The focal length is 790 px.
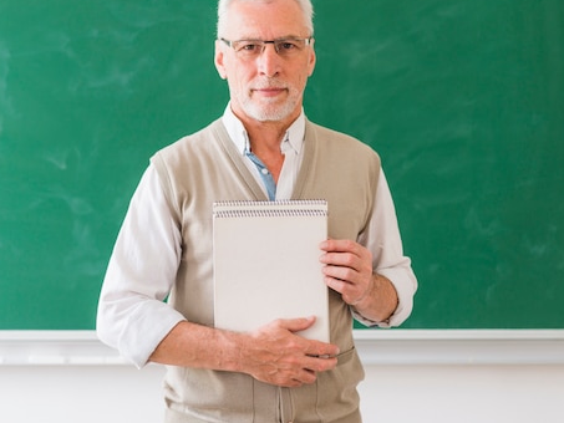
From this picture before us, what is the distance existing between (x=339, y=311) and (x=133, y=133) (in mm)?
953

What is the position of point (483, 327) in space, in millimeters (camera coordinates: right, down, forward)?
(569, 328, 2240)

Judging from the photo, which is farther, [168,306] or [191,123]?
[191,123]

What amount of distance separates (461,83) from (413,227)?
0.42m

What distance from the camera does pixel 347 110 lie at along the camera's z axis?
2200 mm

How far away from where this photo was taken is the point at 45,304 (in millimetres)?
2189

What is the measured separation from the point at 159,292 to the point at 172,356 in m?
0.14

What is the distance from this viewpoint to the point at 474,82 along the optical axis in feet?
7.23

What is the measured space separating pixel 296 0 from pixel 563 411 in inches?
59.2

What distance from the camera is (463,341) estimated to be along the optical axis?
2247mm

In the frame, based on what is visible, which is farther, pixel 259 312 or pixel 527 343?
pixel 527 343

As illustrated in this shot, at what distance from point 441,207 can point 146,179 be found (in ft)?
3.34

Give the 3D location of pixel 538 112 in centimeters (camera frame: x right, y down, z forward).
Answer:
(71, -27, 221)

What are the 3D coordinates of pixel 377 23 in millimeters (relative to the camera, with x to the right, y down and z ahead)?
(264, -519, 2191)

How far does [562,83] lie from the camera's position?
7.25 feet

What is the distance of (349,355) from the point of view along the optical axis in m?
1.52

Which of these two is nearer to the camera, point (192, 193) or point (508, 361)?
point (192, 193)

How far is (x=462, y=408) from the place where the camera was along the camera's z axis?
7.54ft

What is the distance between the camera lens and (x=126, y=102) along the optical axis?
217cm

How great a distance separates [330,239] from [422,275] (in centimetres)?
89

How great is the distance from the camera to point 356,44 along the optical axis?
2193mm
